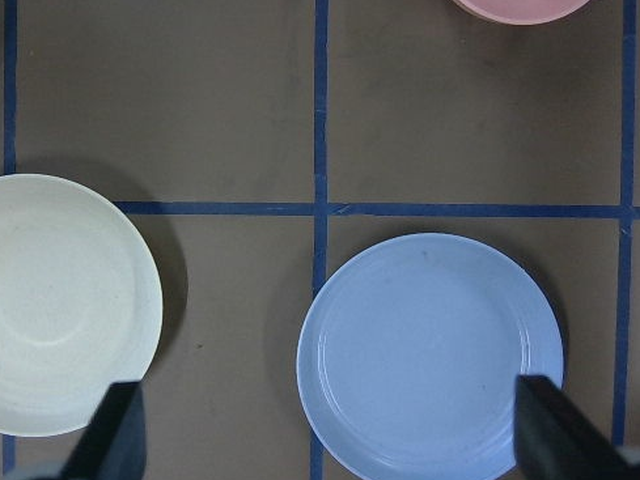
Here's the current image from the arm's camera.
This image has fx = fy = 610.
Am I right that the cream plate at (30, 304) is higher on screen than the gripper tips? Yes.
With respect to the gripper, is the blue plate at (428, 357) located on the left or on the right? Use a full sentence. To bring the tool in line with the blue plate at (428, 357), nudge it right.
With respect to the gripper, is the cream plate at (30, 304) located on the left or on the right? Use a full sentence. To bring the tool in line with the cream plate at (30, 304), nudge it left.
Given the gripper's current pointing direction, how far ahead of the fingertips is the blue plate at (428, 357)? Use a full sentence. The remaining forward travel before the fingers are even with the blue plate at (428, 357) is 31.0 centimeters.
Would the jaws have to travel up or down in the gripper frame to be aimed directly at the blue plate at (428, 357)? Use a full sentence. For pointing at the blue plate at (428, 357), the required vertical shift in the gripper frame is down.
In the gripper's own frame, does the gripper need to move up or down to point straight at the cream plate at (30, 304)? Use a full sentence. In the gripper frame, pointing straight at the cream plate at (30, 304) requires the gripper to move down.
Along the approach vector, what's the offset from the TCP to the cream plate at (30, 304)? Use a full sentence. Along the gripper's pointing direction, the cream plate at (30, 304) lies ahead of the fingertips by 30.8 centimeters.
